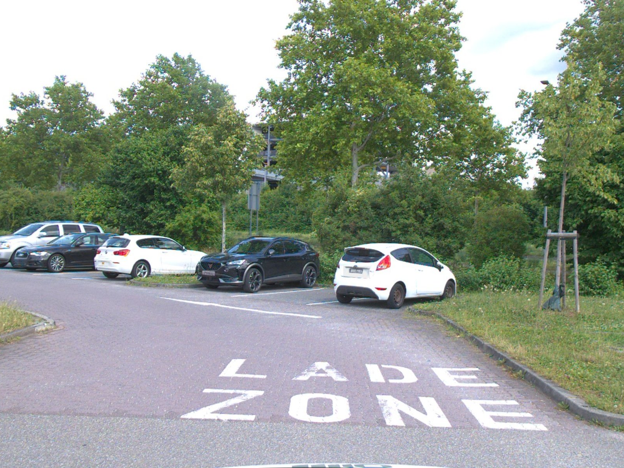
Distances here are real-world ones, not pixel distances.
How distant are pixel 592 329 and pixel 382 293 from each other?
5543 mm

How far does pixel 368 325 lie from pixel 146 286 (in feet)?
29.7

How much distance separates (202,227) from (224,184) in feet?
36.5

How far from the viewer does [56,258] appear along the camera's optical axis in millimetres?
23153

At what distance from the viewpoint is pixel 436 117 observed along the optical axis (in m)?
37.5

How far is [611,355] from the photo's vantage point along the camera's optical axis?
7.46m

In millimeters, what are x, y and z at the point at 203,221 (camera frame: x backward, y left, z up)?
(-31878, 5513, 598)

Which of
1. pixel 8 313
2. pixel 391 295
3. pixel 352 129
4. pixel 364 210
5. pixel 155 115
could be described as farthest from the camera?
pixel 155 115

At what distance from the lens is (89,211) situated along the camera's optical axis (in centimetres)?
3270

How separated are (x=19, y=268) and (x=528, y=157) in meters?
39.9

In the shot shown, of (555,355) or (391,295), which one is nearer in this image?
(555,355)

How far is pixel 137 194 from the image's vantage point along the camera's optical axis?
3226 centimetres

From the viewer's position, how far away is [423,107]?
1222 inches

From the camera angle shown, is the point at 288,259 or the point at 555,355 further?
the point at 288,259

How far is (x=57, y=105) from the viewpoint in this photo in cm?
5120

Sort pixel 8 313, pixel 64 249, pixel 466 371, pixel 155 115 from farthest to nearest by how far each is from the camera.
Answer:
pixel 155 115 > pixel 64 249 > pixel 8 313 > pixel 466 371

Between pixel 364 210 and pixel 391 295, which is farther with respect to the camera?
pixel 364 210

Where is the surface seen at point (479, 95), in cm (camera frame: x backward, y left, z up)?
(-3429, -914, 719)

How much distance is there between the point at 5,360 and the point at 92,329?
2657 millimetres

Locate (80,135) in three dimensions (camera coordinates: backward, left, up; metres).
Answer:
(-51.96, 19.17, 7.79)

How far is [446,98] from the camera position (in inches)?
1325

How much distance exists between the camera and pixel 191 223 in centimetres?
3146

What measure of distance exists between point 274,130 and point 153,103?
26.8ft
